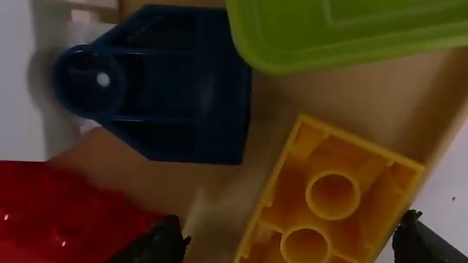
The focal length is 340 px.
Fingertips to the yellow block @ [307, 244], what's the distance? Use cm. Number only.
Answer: 0.9
